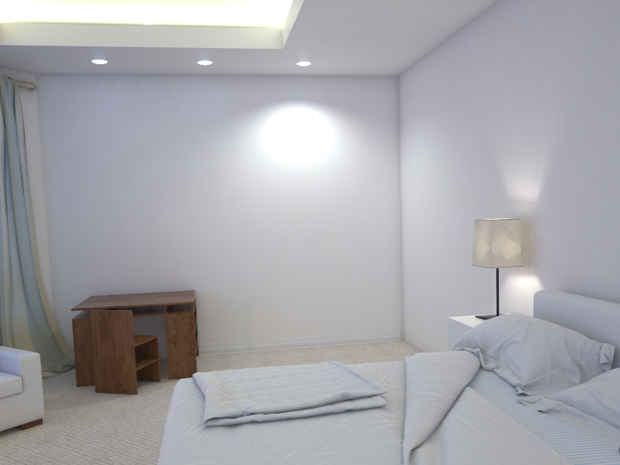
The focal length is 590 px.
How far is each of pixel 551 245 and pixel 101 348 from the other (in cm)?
310

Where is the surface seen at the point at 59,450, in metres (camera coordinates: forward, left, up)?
(3.17, 1.38, -1.20)

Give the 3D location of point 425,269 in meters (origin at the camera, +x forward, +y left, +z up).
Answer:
(5.01, -0.99, -0.32)

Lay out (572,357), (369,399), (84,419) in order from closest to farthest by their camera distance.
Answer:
(369,399) < (572,357) < (84,419)

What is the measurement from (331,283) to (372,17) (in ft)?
8.13

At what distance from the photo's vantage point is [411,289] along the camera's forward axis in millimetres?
5355

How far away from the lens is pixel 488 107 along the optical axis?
12.5ft

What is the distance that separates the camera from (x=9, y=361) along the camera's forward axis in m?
3.56

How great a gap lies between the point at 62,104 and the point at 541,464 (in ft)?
15.6

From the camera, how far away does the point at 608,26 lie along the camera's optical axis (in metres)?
2.67

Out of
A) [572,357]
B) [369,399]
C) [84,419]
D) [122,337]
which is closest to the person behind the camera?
[369,399]

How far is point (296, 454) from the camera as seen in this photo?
1.73m

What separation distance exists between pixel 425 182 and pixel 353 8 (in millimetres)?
1727

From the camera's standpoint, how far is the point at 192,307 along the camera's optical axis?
187 inches

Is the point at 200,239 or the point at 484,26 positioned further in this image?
the point at 200,239

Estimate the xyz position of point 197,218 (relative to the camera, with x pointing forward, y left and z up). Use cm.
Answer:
(527, 101, 12)

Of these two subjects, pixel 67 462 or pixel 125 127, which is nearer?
pixel 67 462

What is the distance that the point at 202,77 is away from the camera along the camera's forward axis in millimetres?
5254

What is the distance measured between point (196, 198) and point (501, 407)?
3.68 meters

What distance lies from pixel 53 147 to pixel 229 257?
1752mm

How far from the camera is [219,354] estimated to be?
5.31 metres

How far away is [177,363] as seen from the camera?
452 cm
